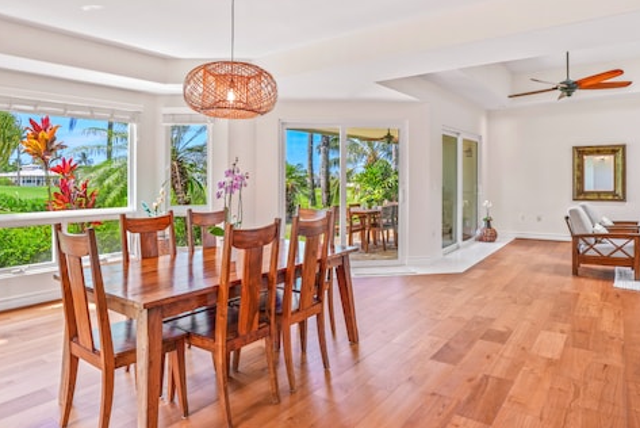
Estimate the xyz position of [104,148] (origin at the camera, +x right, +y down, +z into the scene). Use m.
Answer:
(-2.45, -0.75, 4.90)

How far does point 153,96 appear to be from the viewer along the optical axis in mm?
5201

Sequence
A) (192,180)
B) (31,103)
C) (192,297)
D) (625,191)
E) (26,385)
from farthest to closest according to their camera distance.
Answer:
1. (625,191)
2. (192,180)
3. (31,103)
4. (26,385)
5. (192,297)

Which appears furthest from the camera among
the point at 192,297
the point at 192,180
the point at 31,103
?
the point at 192,180

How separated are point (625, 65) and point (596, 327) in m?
5.44

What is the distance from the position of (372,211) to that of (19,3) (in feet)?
14.7

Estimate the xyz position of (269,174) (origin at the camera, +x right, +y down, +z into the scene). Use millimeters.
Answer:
(-640, -508, 5590)

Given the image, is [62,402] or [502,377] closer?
[62,402]

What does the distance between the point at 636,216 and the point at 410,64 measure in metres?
6.24

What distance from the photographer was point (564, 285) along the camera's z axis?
17.5ft

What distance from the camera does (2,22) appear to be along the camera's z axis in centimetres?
334

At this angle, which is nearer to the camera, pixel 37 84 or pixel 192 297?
pixel 192 297

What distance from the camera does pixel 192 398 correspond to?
2551mm

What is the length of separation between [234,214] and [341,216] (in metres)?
1.39

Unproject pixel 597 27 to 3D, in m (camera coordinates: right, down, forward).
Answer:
(1.93, -1.31, 3.22)

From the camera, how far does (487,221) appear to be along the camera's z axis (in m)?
8.60

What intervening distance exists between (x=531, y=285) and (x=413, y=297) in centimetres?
156

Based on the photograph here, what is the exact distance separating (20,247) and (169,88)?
7.34 ft

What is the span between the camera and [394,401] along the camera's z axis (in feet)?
8.42

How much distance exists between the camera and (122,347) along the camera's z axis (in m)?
2.09

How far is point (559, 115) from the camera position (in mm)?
8514

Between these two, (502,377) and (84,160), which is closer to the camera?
(502,377)

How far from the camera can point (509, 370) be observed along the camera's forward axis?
3010 millimetres
